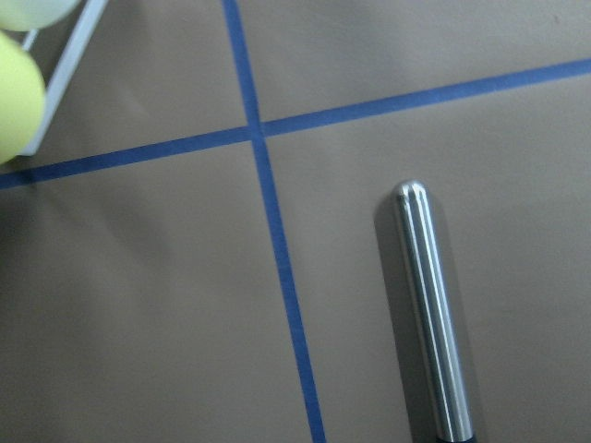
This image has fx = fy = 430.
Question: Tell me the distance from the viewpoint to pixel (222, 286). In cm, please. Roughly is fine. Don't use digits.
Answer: Thirty centimetres

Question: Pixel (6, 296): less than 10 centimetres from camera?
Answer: No

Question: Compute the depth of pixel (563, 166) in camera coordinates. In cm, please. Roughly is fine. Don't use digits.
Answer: Twenty-nine centimetres

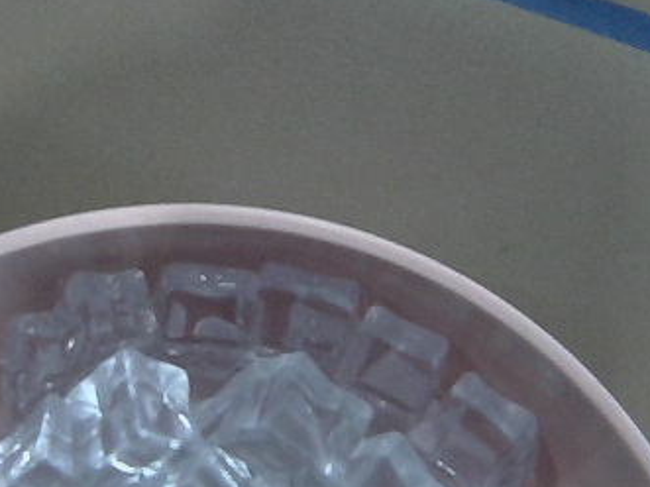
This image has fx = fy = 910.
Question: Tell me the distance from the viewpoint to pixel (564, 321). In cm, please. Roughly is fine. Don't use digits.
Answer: Twenty-six centimetres

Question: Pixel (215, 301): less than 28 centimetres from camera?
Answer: Yes

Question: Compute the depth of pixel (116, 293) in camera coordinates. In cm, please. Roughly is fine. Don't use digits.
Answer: Twenty centimetres

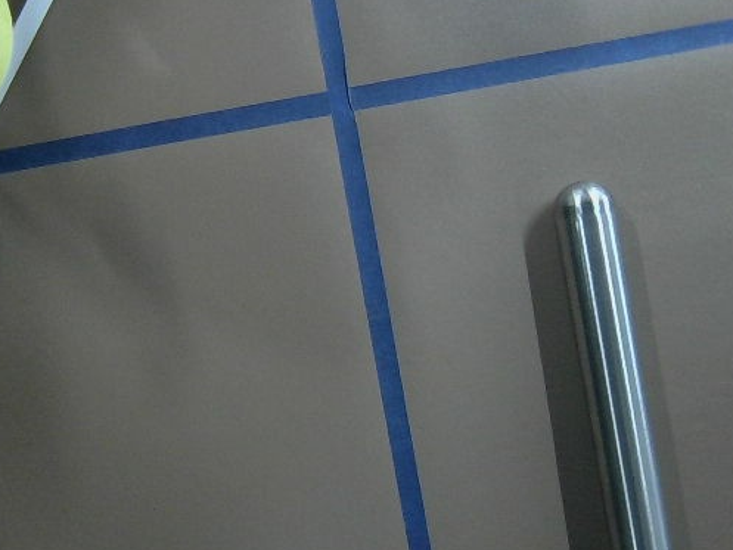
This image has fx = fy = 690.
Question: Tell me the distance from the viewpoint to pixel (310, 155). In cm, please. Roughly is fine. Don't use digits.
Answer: Twenty-nine centimetres

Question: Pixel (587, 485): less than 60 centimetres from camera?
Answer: Yes

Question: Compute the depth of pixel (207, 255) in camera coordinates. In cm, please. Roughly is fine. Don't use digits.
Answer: Thirty centimetres

